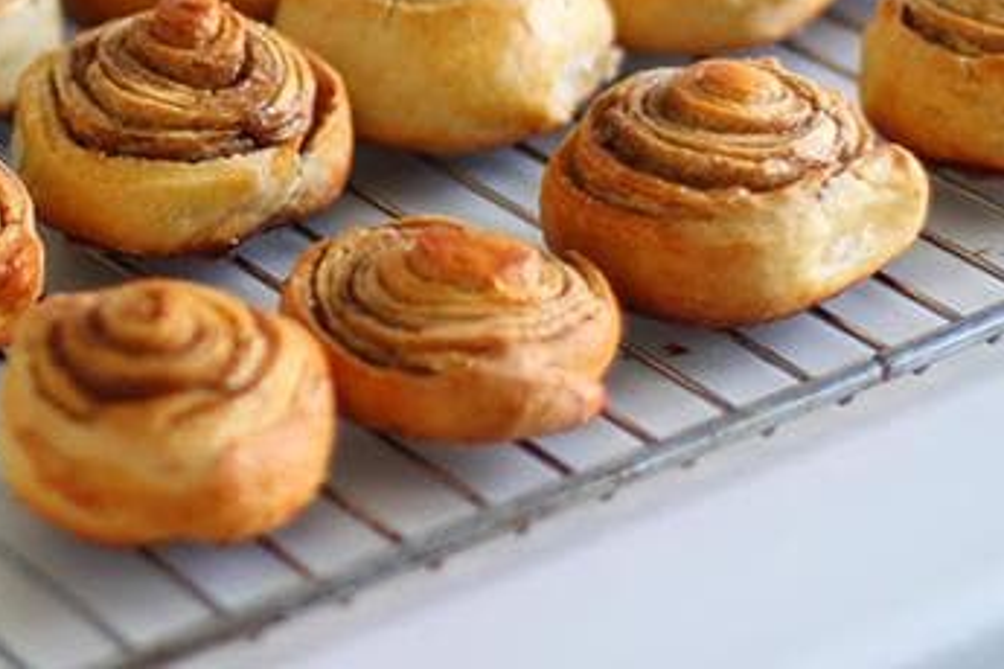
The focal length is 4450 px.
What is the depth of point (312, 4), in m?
0.942
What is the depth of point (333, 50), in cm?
93.5
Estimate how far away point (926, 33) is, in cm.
92.5
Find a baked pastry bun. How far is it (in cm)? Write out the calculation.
Pixel: (728, 193)
Opposite edges: (542, 184), (926, 199)
Size in the image = √((926 - 542)² + (199 - 184)²) = 384 px
Real size ≈ 7.5 cm
Depth = focal length × real size / size in the image = 4450 × 7.5 / 384 = 86.9 cm
